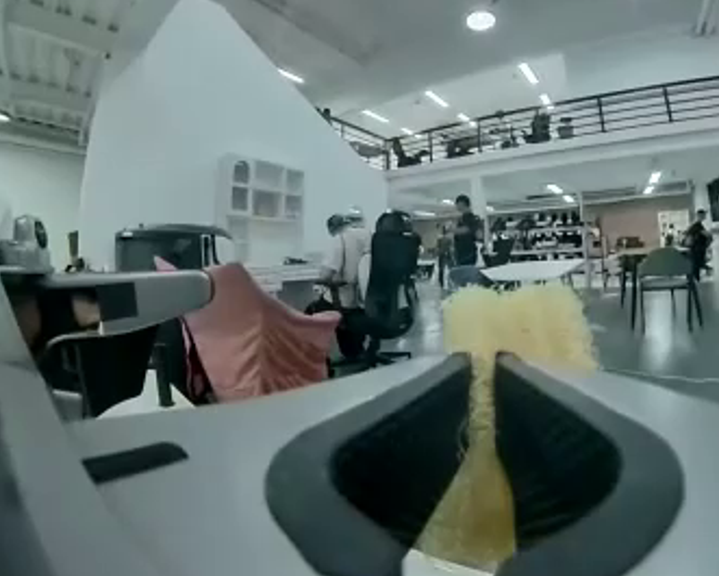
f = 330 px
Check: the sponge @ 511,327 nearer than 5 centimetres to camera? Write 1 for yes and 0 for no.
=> 0
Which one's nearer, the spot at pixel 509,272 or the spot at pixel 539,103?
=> the spot at pixel 509,272
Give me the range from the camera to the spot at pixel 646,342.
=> 191 centimetres
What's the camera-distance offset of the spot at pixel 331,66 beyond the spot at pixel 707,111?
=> 292 centimetres
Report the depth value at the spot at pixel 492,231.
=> 500 centimetres
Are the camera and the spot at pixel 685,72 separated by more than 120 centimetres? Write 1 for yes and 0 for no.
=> 1
